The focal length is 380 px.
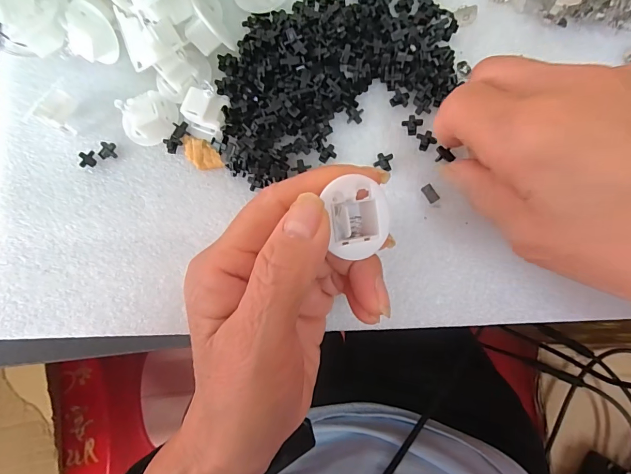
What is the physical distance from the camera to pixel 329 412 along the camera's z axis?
1.076ft

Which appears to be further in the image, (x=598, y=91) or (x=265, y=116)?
(x=265, y=116)

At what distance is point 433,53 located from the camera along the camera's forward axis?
8.24 inches

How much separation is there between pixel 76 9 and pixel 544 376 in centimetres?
54.9

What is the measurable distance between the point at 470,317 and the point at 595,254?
0.080 metres

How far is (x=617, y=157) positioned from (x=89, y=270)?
0.807 feet

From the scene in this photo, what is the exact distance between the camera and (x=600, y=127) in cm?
11.4

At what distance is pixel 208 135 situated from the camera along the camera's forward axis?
0.705 feet

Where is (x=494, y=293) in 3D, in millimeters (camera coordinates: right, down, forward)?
(91, 29, 193)

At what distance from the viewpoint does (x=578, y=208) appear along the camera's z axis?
0.119 metres

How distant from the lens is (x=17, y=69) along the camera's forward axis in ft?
0.763

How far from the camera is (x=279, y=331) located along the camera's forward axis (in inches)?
5.03

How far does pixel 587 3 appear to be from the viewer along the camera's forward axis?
20.4cm

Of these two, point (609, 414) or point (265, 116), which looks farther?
point (609, 414)

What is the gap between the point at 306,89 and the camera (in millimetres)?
204

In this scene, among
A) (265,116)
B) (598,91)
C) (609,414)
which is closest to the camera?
(598,91)

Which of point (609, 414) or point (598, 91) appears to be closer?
point (598, 91)

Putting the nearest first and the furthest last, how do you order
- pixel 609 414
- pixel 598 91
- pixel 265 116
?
pixel 598 91 < pixel 265 116 < pixel 609 414

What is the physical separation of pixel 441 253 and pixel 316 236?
9.2 centimetres

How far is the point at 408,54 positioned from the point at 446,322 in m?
0.142

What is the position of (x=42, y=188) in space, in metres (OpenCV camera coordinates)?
(-0.161, -0.029, 0.224)

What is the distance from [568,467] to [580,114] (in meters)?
0.480

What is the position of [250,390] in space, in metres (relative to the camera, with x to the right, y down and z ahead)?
(-0.022, 0.052, 0.128)
